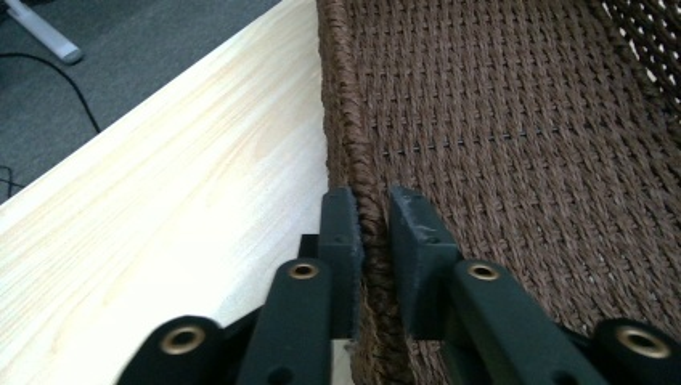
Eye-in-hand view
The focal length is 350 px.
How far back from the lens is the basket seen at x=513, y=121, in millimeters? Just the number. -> 235
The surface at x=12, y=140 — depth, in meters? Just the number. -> 1.094
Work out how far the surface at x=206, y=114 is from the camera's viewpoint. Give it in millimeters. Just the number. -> 273
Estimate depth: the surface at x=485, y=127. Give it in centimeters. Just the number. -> 23.3
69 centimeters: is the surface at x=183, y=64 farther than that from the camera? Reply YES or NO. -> YES
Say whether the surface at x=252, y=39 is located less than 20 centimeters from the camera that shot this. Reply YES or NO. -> NO
